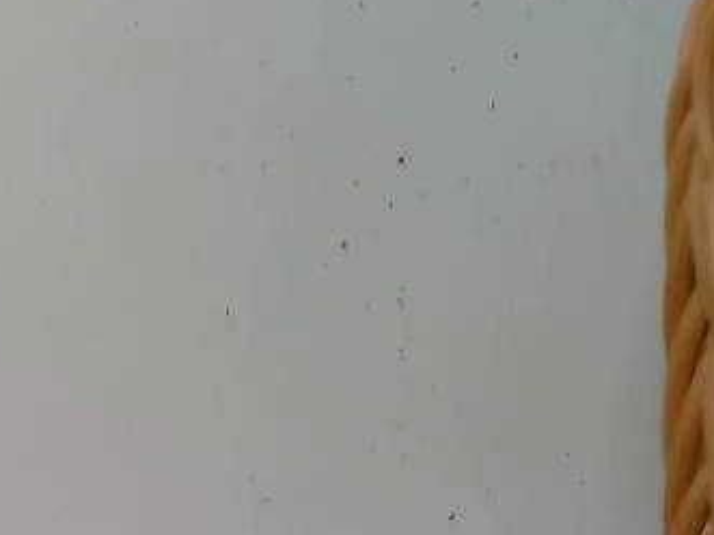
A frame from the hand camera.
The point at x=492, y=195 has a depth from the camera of 27.8 centimetres.
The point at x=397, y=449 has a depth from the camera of 26.6 centimetres.
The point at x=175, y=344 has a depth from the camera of 24.8 centimetres.
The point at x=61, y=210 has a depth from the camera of 24.1 centimetres.
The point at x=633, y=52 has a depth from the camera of 29.8 centimetres.
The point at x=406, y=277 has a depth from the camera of 26.8 centimetres.
